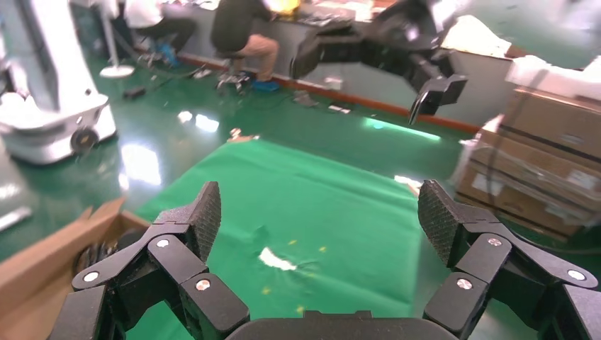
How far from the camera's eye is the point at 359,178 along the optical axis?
100.0 centimetres

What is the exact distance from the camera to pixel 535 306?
3.75 inches

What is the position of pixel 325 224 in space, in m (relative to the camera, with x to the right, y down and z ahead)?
(0.064, 0.132, 0.807)

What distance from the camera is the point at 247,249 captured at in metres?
0.705

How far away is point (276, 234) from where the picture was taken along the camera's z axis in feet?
2.479

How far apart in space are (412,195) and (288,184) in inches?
15.32

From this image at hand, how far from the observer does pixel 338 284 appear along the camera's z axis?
2.135 ft

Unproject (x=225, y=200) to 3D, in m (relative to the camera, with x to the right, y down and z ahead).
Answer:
(-0.206, 0.072, 0.840)

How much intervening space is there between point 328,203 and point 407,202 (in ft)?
0.800

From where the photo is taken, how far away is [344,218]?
0.833 m

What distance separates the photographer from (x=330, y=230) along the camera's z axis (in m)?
0.789

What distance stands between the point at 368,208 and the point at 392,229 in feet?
0.304

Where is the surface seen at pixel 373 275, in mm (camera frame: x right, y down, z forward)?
(159, 225, 683)

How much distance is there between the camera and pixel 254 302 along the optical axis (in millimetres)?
595

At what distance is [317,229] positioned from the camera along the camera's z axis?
787 millimetres

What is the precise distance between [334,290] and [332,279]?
3.0cm

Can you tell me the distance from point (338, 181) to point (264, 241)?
34.3 cm

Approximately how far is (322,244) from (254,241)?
16.1 cm
